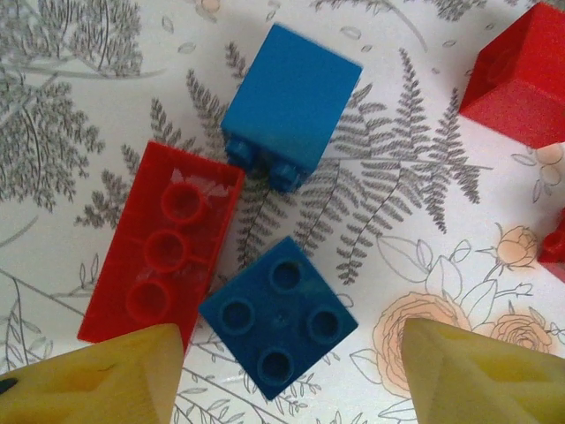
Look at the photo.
Operator: Ranked by vertical place in the image, with rank 1 nearest the top edge, which of the red brick at (163, 242) or the blue four-stud brick at (279, 317) has the lower-numbered rank?
Robot: the red brick
Operator: To put the red brick at (163, 242) at the image centre by turning the camera, should the camera turn left or right?
Robot: left
Operator: Scanning this photo from top to bottom, which of the red brick at (163, 242) or the blue four-stud brick at (279, 317) do you reach last?
Robot: the blue four-stud brick
Operator: If objects are stored in an array ordered by image column, with index 0 at the left, which gets the last index: the blue four-stud brick at (279, 317) or the red brick at (163, 242)?
Robot: the blue four-stud brick
